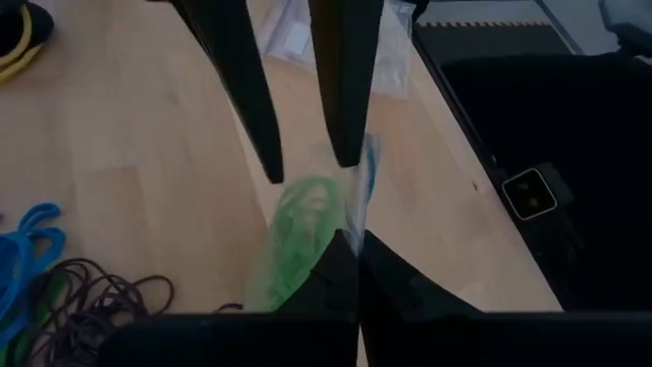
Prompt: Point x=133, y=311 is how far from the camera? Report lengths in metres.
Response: 0.214 metres

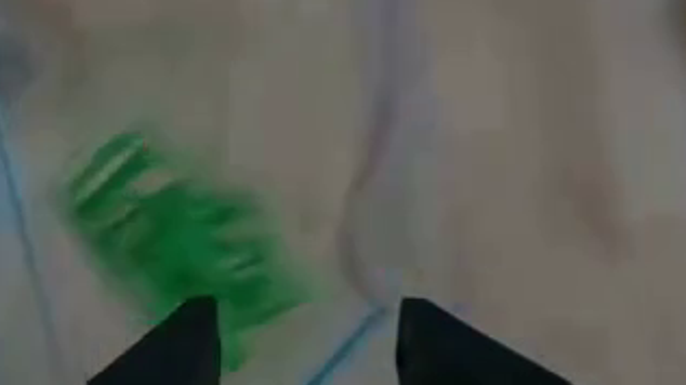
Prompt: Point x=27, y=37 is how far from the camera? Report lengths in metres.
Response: 0.332 metres

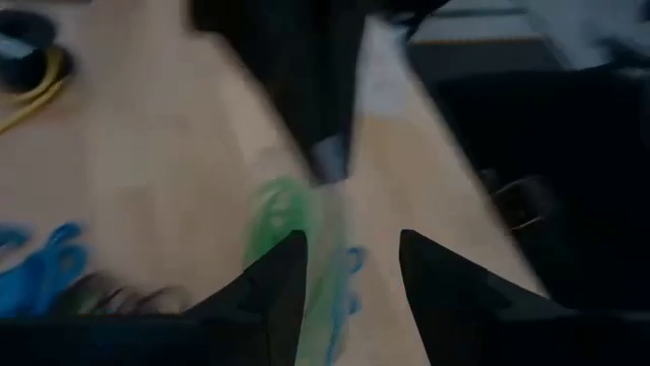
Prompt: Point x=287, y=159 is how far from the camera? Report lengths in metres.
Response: 0.335 metres

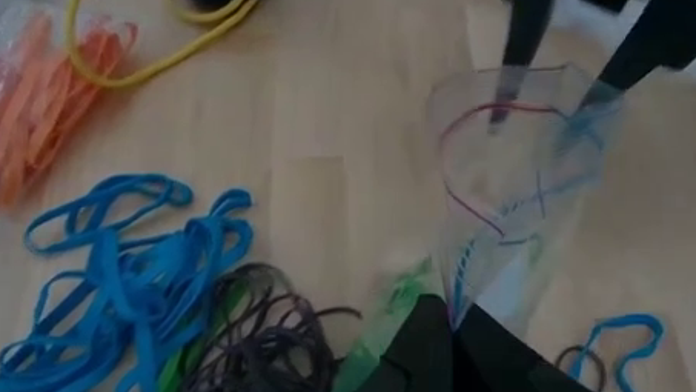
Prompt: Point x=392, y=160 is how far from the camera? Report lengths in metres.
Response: 0.299 metres

